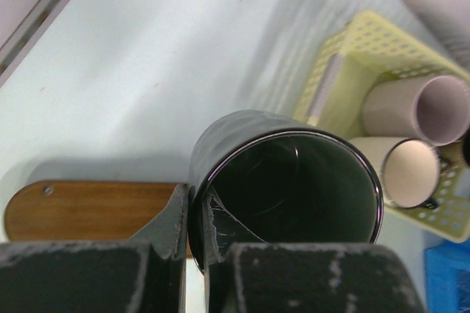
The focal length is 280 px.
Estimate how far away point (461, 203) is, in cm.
40.7
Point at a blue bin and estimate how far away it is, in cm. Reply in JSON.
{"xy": [451, 258], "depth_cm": 42.7}
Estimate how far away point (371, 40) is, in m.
0.375
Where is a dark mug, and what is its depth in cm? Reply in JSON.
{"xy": [293, 181], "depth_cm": 19.0}
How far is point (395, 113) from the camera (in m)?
0.375
